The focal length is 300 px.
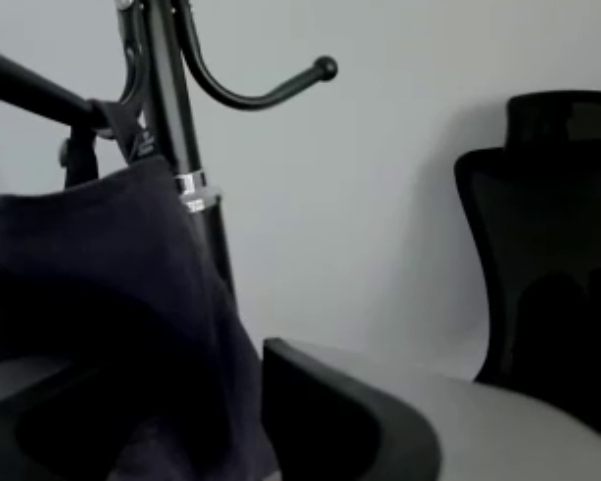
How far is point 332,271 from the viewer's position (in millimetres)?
900

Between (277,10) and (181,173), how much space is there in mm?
729

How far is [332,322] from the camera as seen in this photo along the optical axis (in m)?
0.961

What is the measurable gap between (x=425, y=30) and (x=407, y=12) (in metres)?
0.060

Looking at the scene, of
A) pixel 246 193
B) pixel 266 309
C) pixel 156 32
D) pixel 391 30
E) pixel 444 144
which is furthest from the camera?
pixel 266 309

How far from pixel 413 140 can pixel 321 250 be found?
0.378 metres

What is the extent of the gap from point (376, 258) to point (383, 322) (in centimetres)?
21.4

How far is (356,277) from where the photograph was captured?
35.40 inches

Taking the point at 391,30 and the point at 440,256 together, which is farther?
the point at 440,256

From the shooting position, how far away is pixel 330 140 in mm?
768

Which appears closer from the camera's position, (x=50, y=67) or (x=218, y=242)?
(x=218, y=242)

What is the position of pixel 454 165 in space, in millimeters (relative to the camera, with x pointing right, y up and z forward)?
(364, 158, 694)

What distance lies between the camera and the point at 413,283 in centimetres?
88.8

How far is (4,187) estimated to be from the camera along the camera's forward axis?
0.913 meters

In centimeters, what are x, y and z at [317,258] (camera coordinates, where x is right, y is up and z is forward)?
(4.8, -5.0, 89.0)

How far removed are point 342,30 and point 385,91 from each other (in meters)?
0.185

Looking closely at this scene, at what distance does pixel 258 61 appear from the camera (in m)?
0.703

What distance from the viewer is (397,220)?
0.829 meters

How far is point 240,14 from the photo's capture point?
65.3 cm

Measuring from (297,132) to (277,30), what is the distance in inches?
10.88

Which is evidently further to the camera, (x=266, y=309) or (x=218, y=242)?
(x=266, y=309)

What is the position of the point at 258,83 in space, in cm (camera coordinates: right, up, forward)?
(-9.1, 41.6, 72.5)

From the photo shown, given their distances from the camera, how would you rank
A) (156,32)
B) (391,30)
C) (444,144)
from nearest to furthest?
(156,32), (391,30), (444,144)
